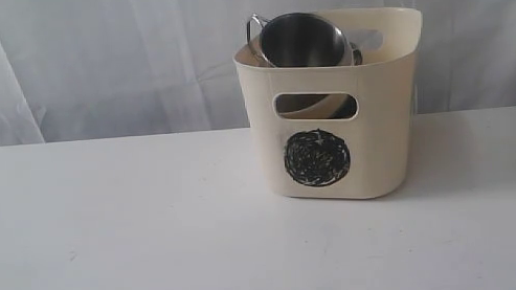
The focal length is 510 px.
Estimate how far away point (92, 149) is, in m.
0.712
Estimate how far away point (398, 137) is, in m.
0.495
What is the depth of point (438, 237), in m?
0.460
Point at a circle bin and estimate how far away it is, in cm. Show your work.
Pixel: (352, 157)
Opposite edges: (245, 103), (410, 103)
Span in the image = 410 − 245 = 165 px
Real span ≈ 15.7 cm
Distance from the camera = focal length × real span ÷ span in the image = 510 × 15.7 ÷ 165 = 48.5 cm
